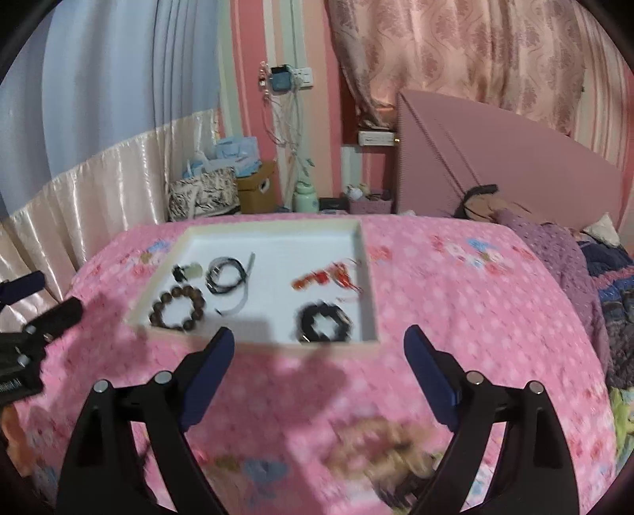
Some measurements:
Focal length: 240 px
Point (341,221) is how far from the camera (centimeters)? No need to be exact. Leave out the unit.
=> 41
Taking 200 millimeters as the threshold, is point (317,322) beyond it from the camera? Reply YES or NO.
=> YES
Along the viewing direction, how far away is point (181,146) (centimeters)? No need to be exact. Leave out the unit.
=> 74
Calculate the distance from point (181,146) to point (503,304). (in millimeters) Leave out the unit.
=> 1032
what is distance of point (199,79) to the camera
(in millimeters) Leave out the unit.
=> 734
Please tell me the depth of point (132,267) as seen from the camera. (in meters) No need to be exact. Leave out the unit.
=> 0.37
